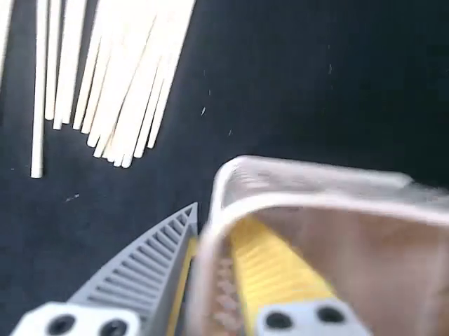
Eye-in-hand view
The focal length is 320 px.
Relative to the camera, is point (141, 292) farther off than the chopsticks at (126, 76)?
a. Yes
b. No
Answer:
b
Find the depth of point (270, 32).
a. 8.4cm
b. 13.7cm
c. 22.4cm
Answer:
c
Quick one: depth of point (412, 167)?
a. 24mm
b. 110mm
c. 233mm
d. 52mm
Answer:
c
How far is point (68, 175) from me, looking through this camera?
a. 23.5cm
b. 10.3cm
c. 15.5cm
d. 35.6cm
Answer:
a
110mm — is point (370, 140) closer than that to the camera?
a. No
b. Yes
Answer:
a
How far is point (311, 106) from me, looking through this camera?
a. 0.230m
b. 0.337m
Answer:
a
